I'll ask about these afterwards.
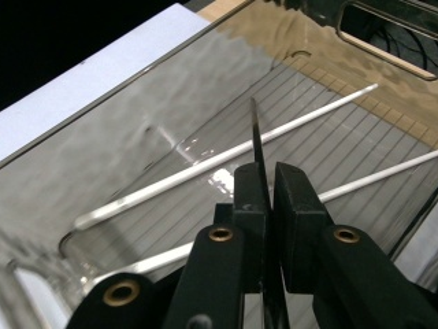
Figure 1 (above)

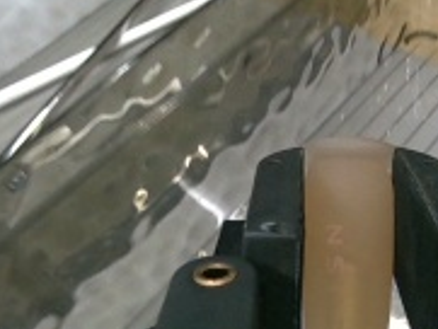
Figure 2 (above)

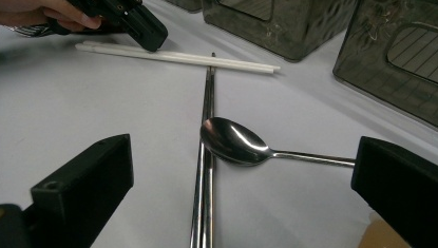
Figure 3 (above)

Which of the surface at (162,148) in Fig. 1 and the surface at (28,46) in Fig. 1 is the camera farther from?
The surface at (28,46) in Fig. 1
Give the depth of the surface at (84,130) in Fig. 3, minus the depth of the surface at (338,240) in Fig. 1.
13.1 cm
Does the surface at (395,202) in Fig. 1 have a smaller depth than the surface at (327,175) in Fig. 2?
No
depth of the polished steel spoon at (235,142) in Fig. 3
15.6 cm
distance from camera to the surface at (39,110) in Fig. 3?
21.9 cm
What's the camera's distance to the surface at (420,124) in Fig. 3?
16.7 cm
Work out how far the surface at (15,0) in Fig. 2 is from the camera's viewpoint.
30.8 cm
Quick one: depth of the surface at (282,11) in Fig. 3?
20.4 cm
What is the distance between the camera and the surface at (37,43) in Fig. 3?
31.0 cm
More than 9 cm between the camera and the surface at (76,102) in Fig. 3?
Yes
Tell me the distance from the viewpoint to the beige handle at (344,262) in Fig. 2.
8.2 cm
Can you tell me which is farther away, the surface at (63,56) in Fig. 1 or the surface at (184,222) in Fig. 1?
The surface at (63,56) in Fig. 1
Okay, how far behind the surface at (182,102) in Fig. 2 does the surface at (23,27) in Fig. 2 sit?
14.2 cm
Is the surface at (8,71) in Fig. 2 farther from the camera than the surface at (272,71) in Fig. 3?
Yes
